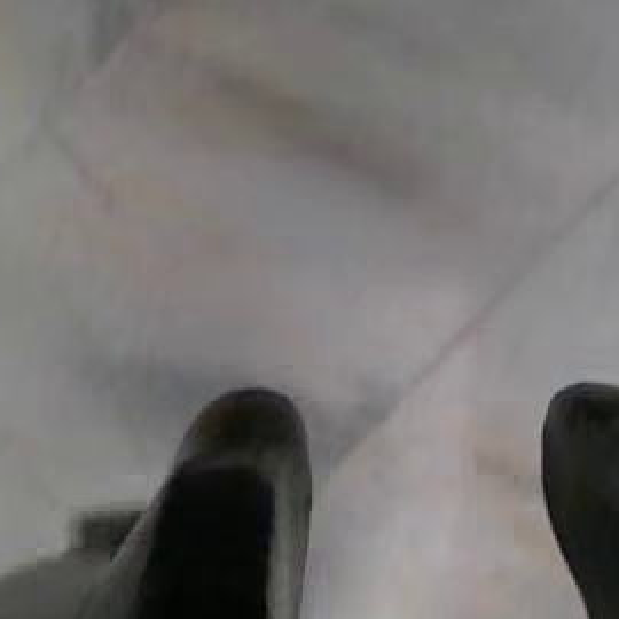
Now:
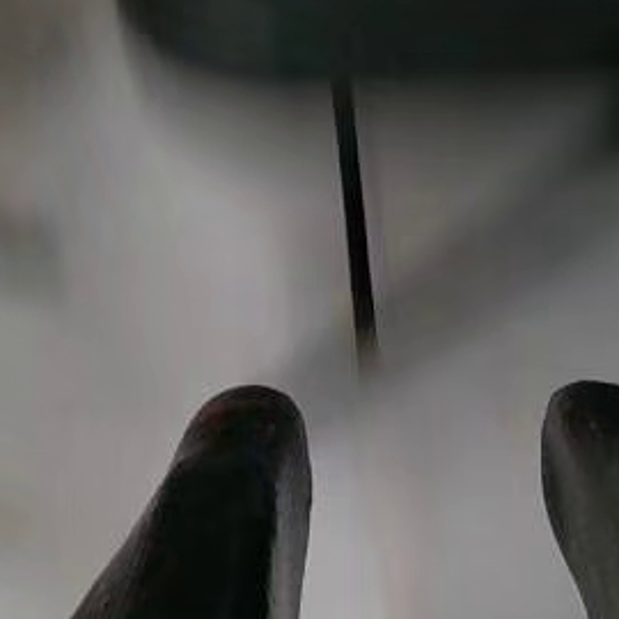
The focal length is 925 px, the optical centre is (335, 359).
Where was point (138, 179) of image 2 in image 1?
out of view
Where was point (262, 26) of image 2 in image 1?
out of view
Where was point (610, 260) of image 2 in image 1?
out of view
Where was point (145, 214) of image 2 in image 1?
out of view
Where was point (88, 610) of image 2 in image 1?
on the gripper
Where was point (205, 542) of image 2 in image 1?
on the gripper
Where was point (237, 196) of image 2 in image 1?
out of view
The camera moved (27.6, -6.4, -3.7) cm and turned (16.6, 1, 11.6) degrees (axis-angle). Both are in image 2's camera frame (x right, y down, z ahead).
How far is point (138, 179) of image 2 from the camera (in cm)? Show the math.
Match in image 1: out of view, so can't triangulate
Depth by eye ≈ 81.3 cm
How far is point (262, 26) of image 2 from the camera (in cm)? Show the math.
Match in image 1: out of view, so can't triangulate
Depth by eye ≈ 32.6 cm
